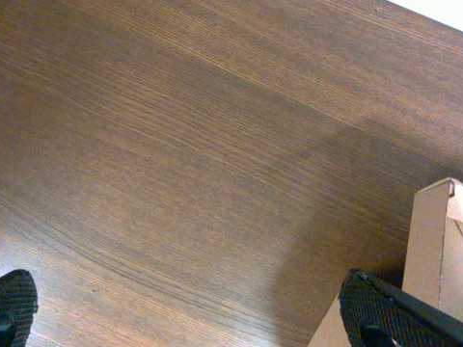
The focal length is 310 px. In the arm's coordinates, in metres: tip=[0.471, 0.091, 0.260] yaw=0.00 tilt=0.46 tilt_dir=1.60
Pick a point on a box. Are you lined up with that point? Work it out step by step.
Box: at (451, 276)
Going straight down, the gripper lands at: (194, 205)
Gap right in the picture ≈ 0.237 m
Gap up in the picture ≈ -0.057 m
Picture right, in the arm's axes = (cos(yaw), sin(yaw)) = (cos(0.00), sin(0.00)) = (1.000, 0.000)
Picture up, in the arm's axes = (-sin(yaw), cos(yaw)) = (0.000, 1.000)
Move = gap right × picture right + gap up × picture up = 0.237 × (1.000, 0.000) + (-0.057) × (0.000, 1.000) = (0.237, -0.057) m
Target = tip + move = (0.471, 0.091) + (0.237, -0.057) = (0.708, 0.034) m
Length of the move = √(0.237² + (-0.057)²) = 0.244 m
Lined up (within 0.02 m)? 0.244 ≥ 0.02, so no
